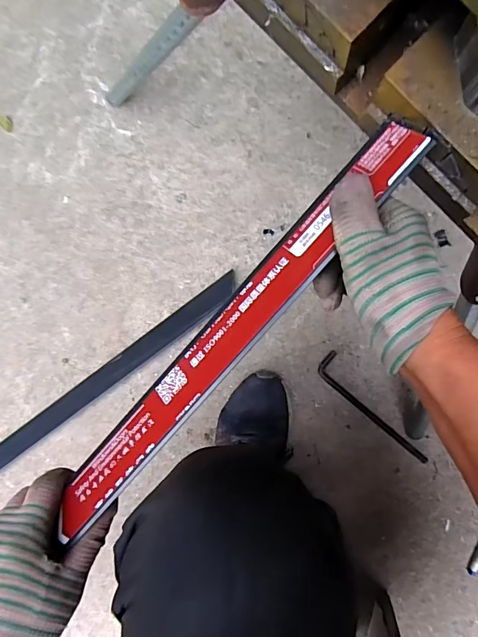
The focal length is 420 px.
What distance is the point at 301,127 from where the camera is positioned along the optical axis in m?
0.664

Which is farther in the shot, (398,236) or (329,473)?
(329,473)

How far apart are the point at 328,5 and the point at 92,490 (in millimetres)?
374

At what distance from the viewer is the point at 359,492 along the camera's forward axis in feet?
2.114

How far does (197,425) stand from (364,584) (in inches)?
14.42

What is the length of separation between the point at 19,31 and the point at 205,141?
36.3 centimetres

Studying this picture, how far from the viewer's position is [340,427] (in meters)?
0.648

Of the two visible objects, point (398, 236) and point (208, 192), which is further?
point (208, 192)

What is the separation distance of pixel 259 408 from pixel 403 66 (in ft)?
1.484

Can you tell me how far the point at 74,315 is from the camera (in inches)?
27.48

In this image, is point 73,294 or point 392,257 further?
point 73,294

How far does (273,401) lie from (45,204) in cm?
49.1

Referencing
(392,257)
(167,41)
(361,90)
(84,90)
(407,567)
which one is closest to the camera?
(392,257)

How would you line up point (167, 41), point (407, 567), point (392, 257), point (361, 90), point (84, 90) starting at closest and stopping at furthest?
1. point (392, 257)
2. point (361, 90)
3. point (167, 41)
4. point (407, 567)
5. point (84, 90)

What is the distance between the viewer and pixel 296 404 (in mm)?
657

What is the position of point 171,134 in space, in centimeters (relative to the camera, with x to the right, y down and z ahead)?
(-10.8, -29.4, 69.3)

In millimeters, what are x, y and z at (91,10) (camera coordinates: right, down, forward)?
(-240, -501, 716)

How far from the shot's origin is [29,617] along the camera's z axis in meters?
0.267

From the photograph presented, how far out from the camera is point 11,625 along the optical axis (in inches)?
10.31

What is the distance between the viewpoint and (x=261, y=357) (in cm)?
66.0

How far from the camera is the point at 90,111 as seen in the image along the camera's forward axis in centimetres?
70.4

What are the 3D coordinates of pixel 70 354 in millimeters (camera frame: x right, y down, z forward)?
(-278, 61, 698)

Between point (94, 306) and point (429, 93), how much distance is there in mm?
566
